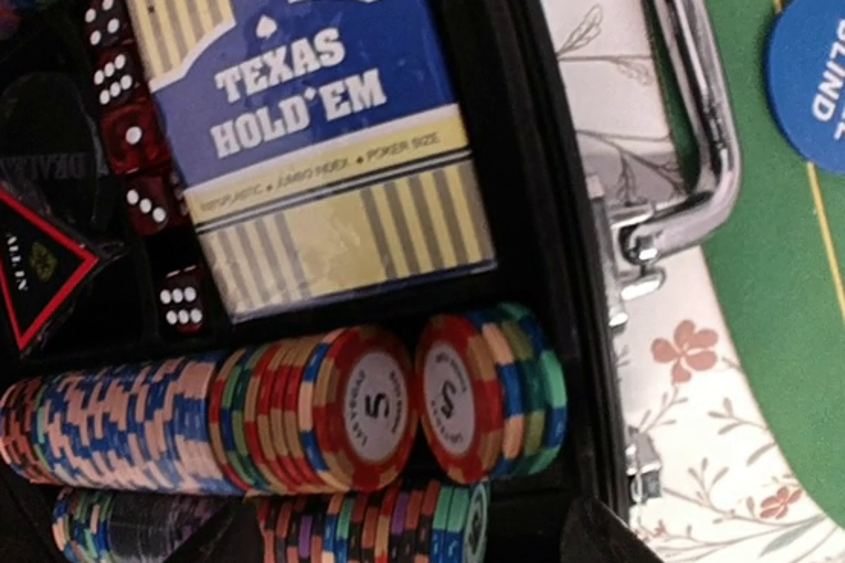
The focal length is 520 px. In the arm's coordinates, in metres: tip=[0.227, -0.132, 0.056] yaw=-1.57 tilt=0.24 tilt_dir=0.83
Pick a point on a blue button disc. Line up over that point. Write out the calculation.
Blue button disc: pixel (833, 43)
Going straight down, the gripper lands at: (434, 447)
Gap right in the image ~ 0.099 m
Gap up in the image ~ 0.102 m
Image right, in the arm's axes = (cos(yaw), sin(yaw)) = (cos(-1.57), sin(-1.57)) = (0.001, -1.000)
Image up, in the arm's axes = (-sin(yaw), cos(yaw)) = (1.000, 0.001)
Move = gap right * image right + gap up * image up = 0.099 * (0.001, -1.000) + 0.102 * (1.000, 0.001) = (0.102, -0.099) m
New position = tip + move = (0.227, -0.132) + (0.102, -0.099) = (0.329, -0.231) m
Length of the move = sqrt(0.102**2 + (-0.099)**2) = 0.142 m
Lined up before moving (within 0.02 m)? 0.142 >= 0.02, so no
